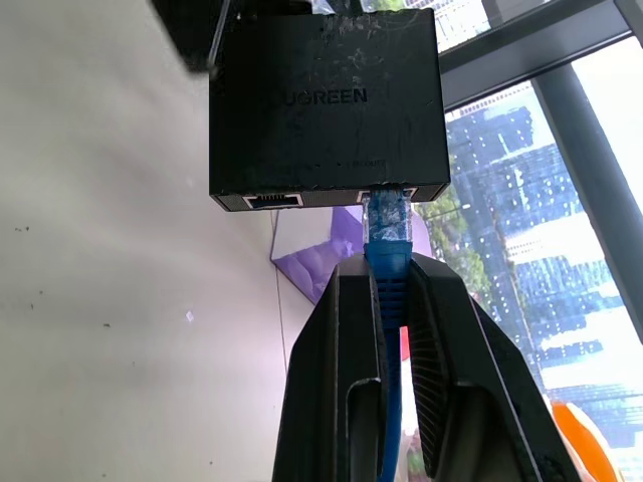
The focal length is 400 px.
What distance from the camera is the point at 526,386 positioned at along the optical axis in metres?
0.063

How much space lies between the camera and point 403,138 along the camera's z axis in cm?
10.0

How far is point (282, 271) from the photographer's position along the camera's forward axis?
39.1 centimetres

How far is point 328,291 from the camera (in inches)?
3.32

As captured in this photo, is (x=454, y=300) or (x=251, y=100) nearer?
(x=454, y=300)

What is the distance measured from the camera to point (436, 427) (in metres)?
0.066

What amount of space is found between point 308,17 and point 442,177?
56 mm

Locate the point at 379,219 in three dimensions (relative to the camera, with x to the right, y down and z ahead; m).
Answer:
(0.016, -0.005, 0.098)

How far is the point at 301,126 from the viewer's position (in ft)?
0.328

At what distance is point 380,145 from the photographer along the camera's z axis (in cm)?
9.9

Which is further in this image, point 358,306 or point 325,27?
point 325,27

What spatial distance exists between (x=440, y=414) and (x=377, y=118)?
7.0 cm

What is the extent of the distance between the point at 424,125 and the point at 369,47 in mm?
26

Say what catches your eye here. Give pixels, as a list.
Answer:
- blue Ethernet cable (385, 225)

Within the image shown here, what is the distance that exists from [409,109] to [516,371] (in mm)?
67

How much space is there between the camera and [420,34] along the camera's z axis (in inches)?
4.12

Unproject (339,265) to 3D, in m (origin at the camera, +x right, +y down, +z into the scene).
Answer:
(0.005, 0.006, 0.095)
